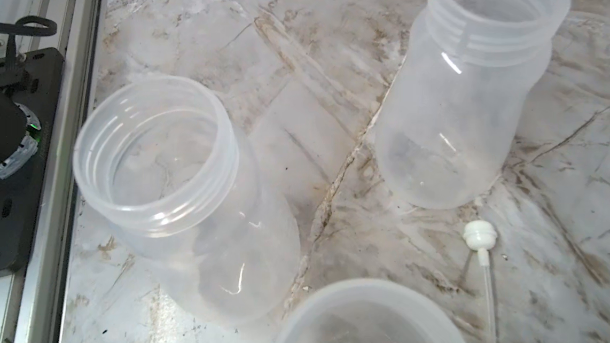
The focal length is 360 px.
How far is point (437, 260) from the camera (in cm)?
22.8
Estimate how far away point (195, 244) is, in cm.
12.8
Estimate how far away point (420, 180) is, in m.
0.224
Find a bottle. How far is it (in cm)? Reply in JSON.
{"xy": [479, 55], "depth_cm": 13.9}
